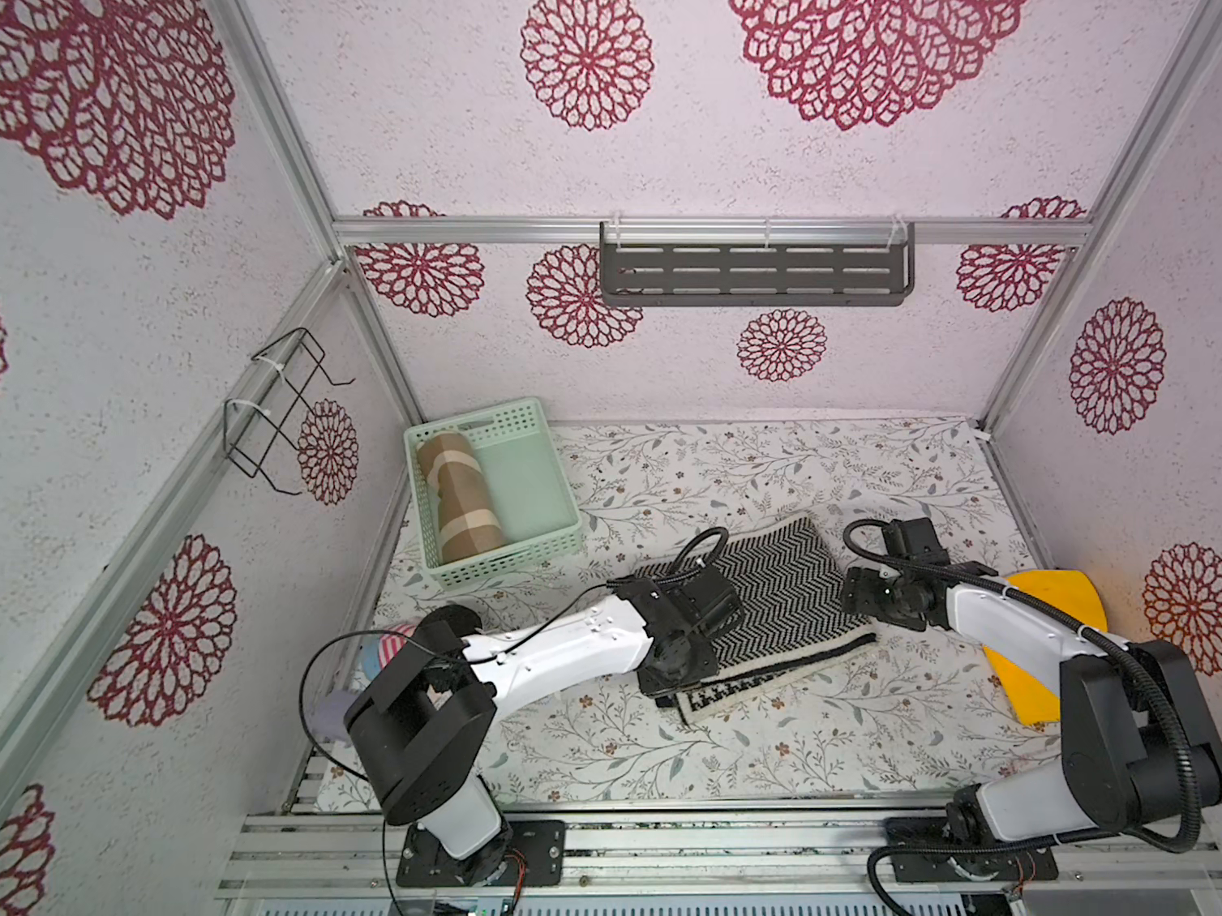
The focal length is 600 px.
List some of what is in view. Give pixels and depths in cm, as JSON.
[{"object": "brown beige plaid scarf", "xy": [469, 522], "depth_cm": 100.3}, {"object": "mint green plastic basket", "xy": [490, 493], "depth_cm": 116.0}]
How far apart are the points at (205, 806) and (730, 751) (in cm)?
64.8
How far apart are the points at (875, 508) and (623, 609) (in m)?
0.663
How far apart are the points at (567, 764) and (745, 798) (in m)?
0.246
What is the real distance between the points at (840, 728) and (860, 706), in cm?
4.6
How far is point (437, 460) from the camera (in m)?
1.087
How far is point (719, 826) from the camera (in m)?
0.787
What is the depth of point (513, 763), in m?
0.827
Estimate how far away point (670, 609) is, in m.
0.619
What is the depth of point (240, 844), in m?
0.767
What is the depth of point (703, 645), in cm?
77.8
